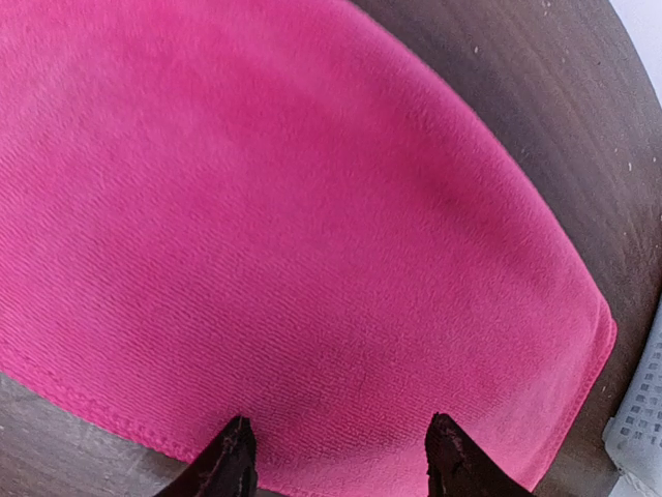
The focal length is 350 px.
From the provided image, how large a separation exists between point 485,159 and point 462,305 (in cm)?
5.5

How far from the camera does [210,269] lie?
0.088 metres

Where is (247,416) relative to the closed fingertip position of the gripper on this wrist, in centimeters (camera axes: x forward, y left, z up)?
(0.2, 2.8, 0.4)

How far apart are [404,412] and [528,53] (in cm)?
17.7

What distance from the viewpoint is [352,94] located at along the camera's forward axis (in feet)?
0.335

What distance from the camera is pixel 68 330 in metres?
0.073

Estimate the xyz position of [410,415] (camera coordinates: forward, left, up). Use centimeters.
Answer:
(11.7, -2.7, -6.2)

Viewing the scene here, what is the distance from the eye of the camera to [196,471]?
6.1cm

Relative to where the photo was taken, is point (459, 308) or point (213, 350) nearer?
point (213, 350)

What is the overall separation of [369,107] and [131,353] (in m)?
0.100

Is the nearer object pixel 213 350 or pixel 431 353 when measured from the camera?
pixel 213 350

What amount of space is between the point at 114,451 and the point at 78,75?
0.109 metres

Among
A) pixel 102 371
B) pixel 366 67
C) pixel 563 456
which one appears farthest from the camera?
pixel 563 456

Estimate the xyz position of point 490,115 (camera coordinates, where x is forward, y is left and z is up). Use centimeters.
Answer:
(13.1, -6.5, 5.5)

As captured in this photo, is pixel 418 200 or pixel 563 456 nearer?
pixel 418 200

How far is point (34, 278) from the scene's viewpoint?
0.068 m

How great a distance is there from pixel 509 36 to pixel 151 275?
18.1 cm

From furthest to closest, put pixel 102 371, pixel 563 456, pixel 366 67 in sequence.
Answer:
pixel 563 456 > pixel 366 67 > pixel 102 371

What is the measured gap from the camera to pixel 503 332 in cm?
13.0

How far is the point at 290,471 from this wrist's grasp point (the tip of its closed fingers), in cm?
2.7

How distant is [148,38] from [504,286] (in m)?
0.150

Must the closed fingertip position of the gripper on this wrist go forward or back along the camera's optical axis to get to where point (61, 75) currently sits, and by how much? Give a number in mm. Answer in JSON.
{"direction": "back", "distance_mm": 24}

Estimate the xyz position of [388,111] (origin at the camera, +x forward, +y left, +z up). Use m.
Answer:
(0.107, -0.017, 0.043)

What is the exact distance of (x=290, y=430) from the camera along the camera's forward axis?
3.90 inches

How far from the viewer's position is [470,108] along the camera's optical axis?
4.95 inches

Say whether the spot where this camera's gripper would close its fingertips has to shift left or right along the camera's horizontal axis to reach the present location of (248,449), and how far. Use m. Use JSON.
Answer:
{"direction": "left", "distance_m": 0.026}

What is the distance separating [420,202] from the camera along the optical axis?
11.3 cm
